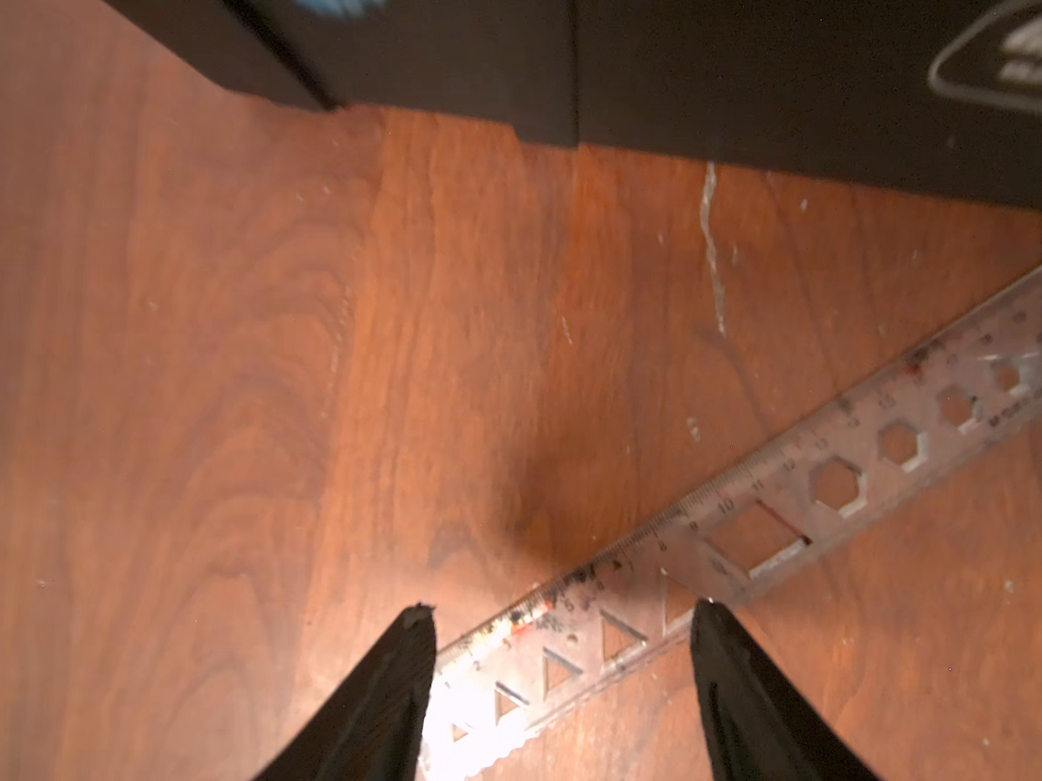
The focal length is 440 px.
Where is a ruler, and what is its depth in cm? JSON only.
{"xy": [958, 394], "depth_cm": 11.8}
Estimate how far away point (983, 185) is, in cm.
10.1
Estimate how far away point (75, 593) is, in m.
0.126
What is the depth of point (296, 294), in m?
0.125
